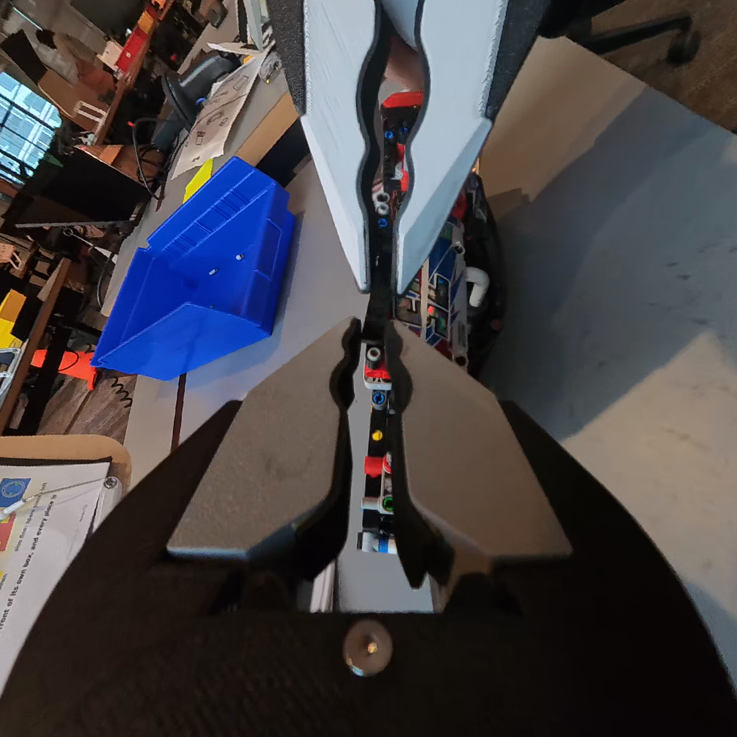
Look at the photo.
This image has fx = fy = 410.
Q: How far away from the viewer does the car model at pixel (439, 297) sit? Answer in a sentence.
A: The z-distance from the camera to the car model at pixel (439, 297) is 193 mm.
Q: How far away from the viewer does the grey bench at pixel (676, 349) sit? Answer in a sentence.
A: The z-distance from the camera to the grey bench at pixel (676, 349) is 202 mm.
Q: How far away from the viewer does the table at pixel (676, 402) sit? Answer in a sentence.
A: The z-distance from the camera to the table at pixel (676, 402) is 194 mm.
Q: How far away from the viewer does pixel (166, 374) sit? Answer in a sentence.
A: The z-distance from the camera to pixel (166, 374) is 606 mm.
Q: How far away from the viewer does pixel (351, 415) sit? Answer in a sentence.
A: The z-distance from the camera to pixel (351, 415) is 340 mm.
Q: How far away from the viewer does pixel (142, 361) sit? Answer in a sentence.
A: The z-distance from the camera to pixel (142, 361) is 552 mm.
